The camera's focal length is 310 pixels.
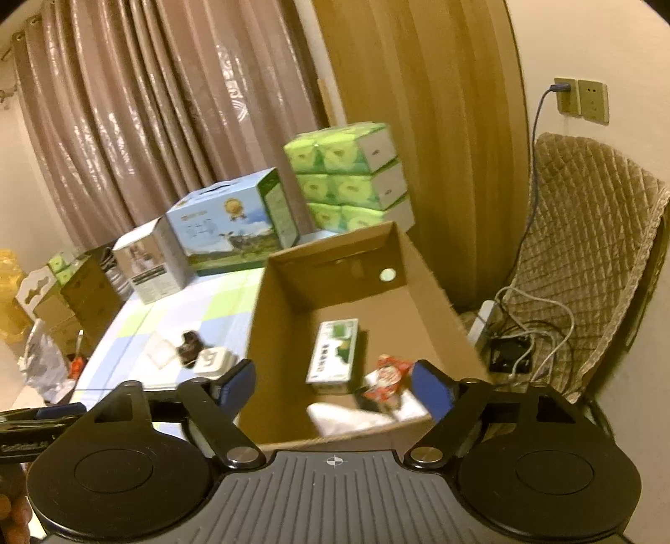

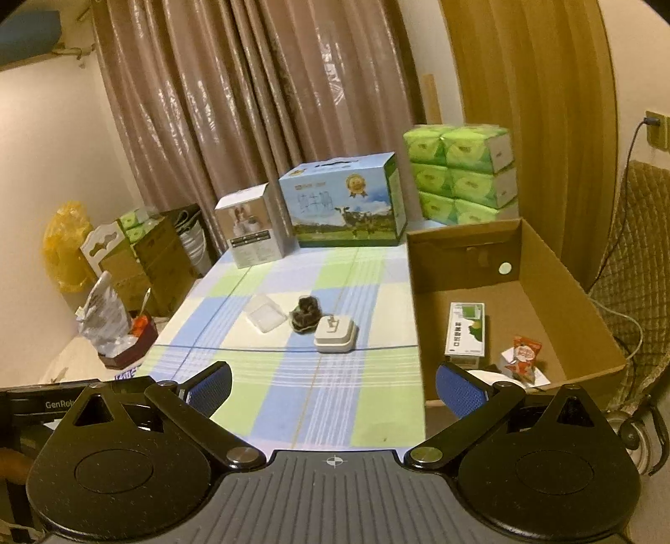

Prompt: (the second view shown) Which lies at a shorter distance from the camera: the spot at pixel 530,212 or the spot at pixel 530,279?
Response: spot at pixel 530,279

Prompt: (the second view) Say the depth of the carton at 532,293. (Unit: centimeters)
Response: 46.4

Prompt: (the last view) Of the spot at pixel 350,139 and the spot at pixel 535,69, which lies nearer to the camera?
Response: spot at pixel 535,69

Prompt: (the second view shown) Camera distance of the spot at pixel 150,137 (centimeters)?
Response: 159.2

